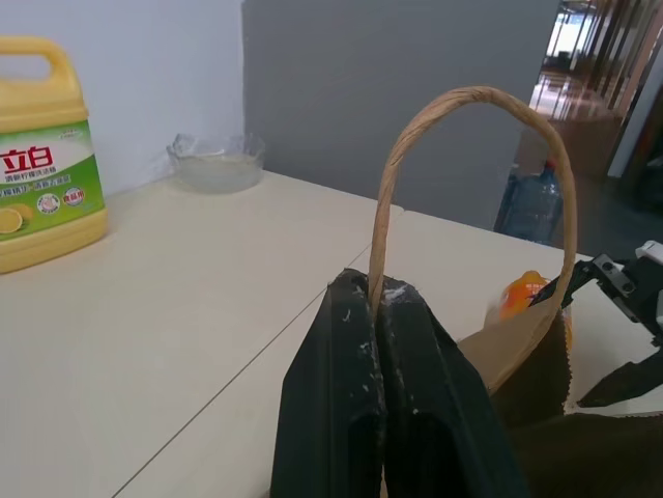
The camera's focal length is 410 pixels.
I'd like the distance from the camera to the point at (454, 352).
Somewhere near 0.067 m.
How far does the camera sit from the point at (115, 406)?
About 0.305 m.
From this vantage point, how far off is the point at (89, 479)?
Depth: 0.256 m.
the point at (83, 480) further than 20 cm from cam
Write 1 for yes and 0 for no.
1
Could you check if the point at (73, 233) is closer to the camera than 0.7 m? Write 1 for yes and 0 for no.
1
